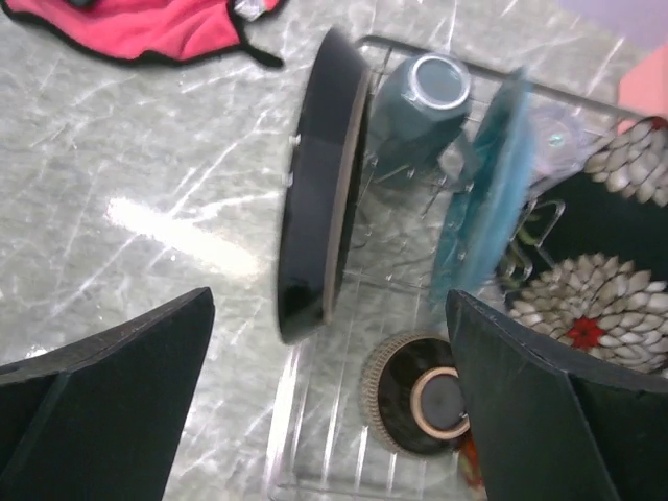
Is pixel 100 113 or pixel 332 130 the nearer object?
pixel 332 130

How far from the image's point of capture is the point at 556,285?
0.378m

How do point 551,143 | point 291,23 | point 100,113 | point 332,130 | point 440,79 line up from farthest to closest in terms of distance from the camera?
point 291,23, point 100,113, point 551,143, point 440,79, point 332,130

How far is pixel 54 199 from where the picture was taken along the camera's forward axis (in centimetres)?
37.9

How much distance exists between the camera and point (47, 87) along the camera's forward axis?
1.308 ft

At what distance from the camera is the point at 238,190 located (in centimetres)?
41.3

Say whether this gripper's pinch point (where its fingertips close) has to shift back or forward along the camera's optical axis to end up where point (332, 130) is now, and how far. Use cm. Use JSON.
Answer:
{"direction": "forward", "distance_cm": 3.8}

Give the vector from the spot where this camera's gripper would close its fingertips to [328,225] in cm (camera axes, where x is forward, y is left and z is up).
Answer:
(4.5, 0.1, 2.9)

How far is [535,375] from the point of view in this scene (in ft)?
0.263

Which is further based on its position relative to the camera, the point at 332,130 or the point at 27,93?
the point at 27,93

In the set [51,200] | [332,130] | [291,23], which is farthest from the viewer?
[291,23]

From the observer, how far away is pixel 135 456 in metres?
0.096

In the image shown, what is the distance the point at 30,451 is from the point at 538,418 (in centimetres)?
8.9

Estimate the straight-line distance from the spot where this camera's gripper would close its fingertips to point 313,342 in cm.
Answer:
25.8

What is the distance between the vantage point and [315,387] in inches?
15.28

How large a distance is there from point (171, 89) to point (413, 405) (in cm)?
38.2

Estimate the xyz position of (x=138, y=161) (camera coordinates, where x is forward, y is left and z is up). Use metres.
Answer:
(0.400, 0.200, 0.085)

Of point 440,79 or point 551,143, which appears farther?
point 551,143

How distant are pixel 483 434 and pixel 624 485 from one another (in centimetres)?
5.3

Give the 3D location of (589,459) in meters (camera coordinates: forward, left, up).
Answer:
(0.064, -0.039, -0.033)

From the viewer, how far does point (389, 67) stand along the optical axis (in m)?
0.472

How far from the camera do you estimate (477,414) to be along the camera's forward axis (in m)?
0.115

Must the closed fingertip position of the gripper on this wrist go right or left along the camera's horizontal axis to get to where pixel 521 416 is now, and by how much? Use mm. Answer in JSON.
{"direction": "right", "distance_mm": 44}

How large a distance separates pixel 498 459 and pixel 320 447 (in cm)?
31.3

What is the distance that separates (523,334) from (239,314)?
12.79 inches

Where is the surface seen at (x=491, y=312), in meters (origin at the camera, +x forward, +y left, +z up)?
(0.116, -0.042, -0.018)

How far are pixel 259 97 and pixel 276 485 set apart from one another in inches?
15.03
